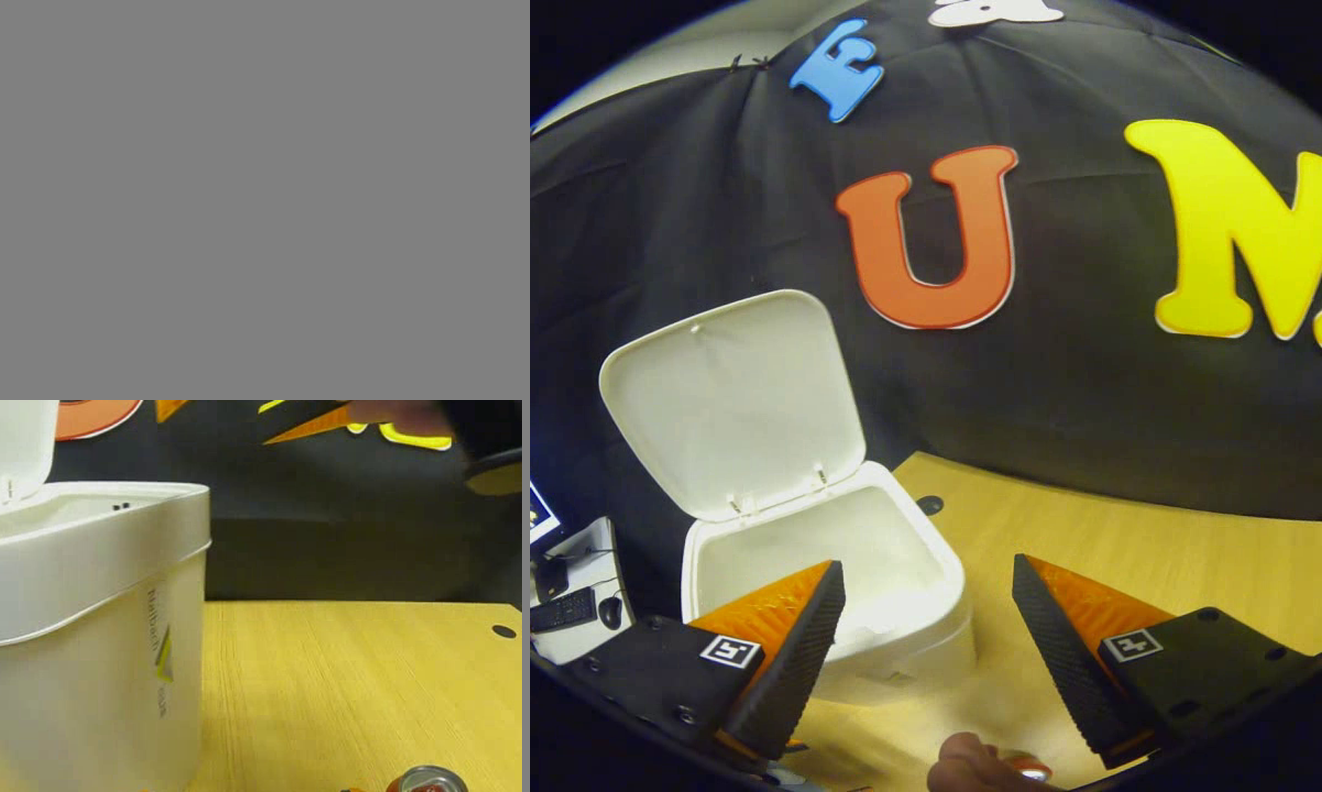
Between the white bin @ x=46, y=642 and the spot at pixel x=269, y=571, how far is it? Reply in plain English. approx 525 mm
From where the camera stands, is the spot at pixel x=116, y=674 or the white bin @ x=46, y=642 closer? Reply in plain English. The white bin @ x=46, y=642 is the nearer one.
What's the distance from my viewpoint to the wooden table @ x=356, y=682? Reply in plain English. The depth is 483 mm.
